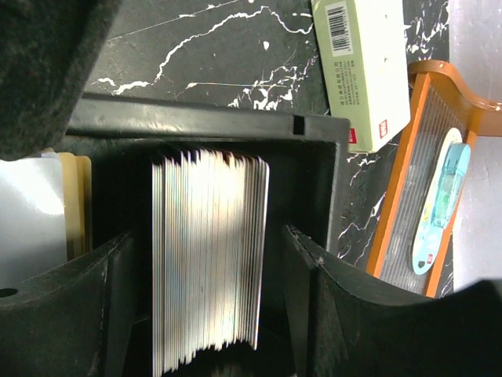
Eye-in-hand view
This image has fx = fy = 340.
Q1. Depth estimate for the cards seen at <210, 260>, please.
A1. Around 13.3 centimeters.

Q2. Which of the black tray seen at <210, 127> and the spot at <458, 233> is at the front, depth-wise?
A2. The black tray seen at <210, 127>.

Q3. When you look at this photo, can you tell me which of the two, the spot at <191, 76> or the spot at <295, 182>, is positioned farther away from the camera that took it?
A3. The spot at <191, 76>.

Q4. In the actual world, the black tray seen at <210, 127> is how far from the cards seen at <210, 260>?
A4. Around 5.8 centimeters.

